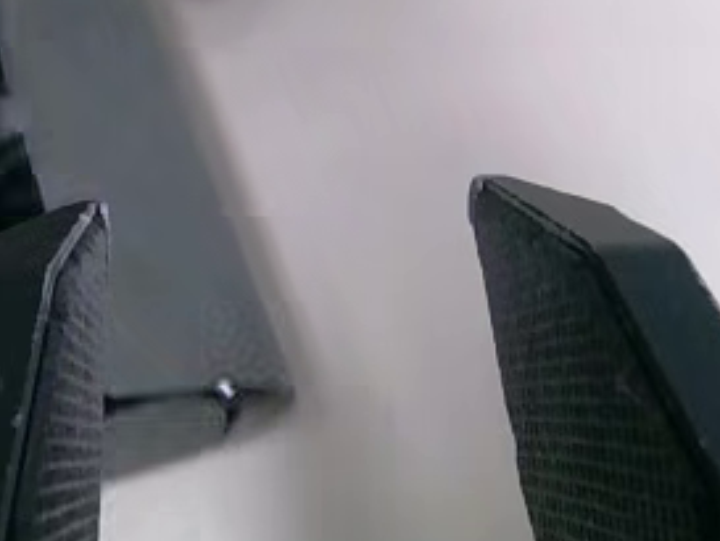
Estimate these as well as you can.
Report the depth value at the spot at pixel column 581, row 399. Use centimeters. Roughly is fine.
8 cm.
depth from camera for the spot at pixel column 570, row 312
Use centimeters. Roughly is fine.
8 cm.
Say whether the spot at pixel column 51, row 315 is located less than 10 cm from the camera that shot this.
Yes.
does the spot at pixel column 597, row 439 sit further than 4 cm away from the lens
Yes.
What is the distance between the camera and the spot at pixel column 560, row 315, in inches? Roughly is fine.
3 in.
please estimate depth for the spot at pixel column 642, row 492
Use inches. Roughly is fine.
3 in.
